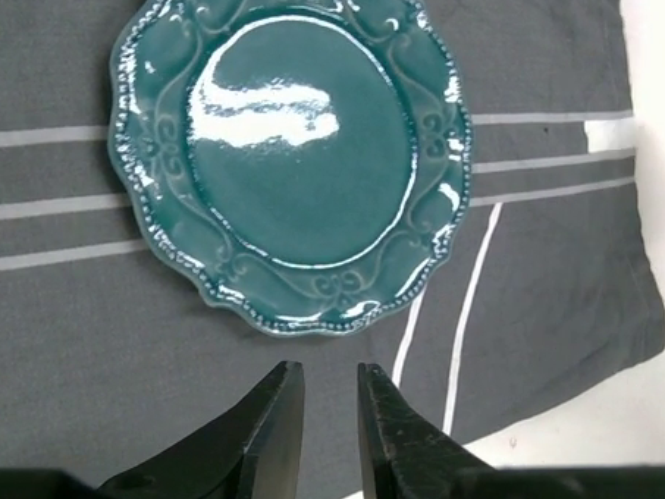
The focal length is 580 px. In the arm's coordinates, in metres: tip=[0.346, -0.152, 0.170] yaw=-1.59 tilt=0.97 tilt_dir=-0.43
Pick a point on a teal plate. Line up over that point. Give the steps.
Teal plate: at (291, 132)
Spot straight below the gripper: (180, 336)
Gap right in the picture: about 0.058 m
Gap up in the picture: about 0.105 m
Picture right, in the arm's axes = (cos(yaw), sin(yaw)) = (cos(-1.59), sin(-1.59)) = (-0.019, -1.000)
Picture up, in the arm's axes = (-sin(yaw), cos(yaw)) = (1.000, -0.019)
Move = gap right * picture right + gap up * picture up = 0.058 * (-0.019, -1.000) + 0.105 * (1.000, -0.019) = (0.104, -0.060) m
Target = tip + move = (0.346, -0.152) + (0.104, -0.060) = (0.450, -0.212) m
Distance to move = sqrt(0.104^2 + (-0.060)^2) = 0.120 m
Lined up to begin with (within 0.02 m)? 0.120 >= 0.02, so no
